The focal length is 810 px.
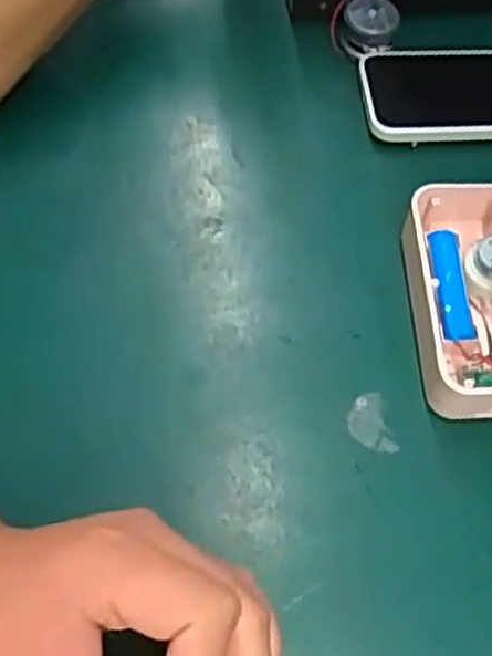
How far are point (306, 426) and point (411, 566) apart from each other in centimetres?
8.7

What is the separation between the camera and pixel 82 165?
1.679 feet

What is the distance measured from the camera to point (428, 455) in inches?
16.72

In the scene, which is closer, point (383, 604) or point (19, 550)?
point (19, 550)

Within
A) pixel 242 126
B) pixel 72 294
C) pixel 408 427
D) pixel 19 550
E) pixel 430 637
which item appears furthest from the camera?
pixel 242 126

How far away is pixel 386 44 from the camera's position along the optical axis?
0.54m

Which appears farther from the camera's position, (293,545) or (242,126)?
(242,126)

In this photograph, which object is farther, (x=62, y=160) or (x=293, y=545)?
(x=62, y=160)

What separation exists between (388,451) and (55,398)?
0.18 m

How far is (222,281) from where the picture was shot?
1.536ft

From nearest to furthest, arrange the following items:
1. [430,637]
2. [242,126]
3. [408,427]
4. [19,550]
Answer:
[19,550]
[430,637]
[408,427]
[242,126]

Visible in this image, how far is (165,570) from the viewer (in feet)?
0.94

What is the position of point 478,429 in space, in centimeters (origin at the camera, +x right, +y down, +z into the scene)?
(12.4, 5.4, 43.0)

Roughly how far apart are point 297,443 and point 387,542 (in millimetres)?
66

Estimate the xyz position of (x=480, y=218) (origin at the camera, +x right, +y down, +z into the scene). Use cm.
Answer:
(14.0, -6.5, 47.3)

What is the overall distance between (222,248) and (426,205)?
0.396 feet

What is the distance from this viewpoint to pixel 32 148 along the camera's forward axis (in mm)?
513

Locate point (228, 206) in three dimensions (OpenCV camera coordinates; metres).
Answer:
(-0.010, -0.074, 0.495)

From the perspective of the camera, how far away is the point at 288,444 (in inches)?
16.68

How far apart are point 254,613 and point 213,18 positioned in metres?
0.44

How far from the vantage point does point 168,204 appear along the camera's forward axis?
492 millimetres

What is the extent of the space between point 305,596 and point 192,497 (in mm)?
72

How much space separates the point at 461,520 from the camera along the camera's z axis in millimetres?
413
